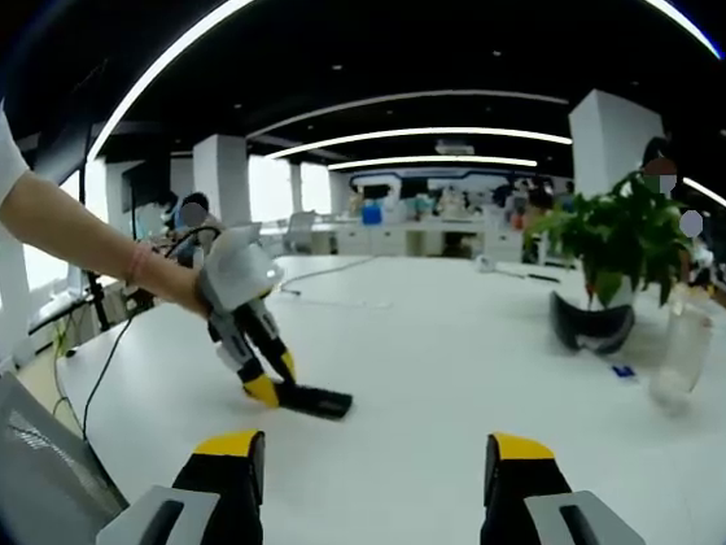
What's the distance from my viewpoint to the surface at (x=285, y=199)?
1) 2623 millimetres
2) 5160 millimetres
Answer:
2
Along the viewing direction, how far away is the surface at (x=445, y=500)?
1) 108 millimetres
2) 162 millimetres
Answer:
2
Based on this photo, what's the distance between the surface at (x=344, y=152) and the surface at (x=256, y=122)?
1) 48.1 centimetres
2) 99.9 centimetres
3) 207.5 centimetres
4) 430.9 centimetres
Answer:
3
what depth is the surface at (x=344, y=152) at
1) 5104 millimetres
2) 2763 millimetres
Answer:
1
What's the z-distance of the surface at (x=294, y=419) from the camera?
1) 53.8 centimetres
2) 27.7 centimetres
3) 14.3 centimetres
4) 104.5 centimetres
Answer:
2
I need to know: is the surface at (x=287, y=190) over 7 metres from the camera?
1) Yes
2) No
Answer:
2
